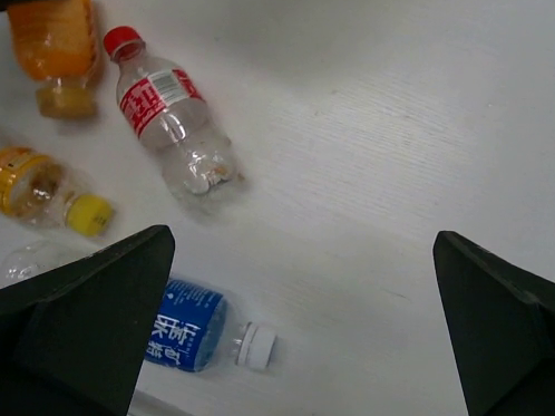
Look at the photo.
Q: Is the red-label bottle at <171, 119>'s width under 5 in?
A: Yes
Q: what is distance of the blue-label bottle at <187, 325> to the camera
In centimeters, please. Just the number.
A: 30.5
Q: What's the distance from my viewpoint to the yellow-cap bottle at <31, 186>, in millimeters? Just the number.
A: 345
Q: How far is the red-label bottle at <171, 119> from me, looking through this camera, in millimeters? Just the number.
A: 330
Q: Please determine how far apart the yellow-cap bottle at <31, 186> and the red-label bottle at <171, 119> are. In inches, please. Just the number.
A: 5.1
